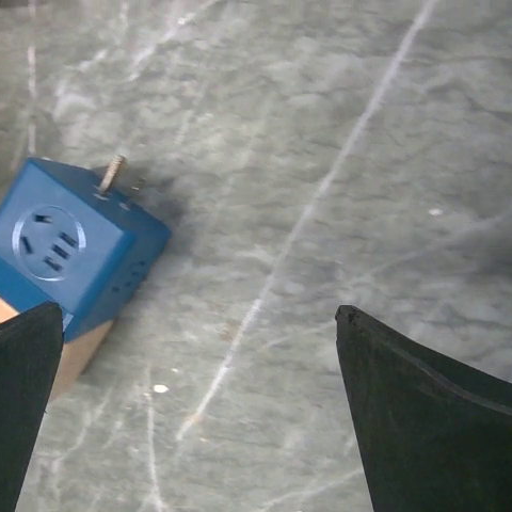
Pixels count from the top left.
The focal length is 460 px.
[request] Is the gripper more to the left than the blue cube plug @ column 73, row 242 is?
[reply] No
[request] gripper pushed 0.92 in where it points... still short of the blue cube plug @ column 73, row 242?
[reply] Yes
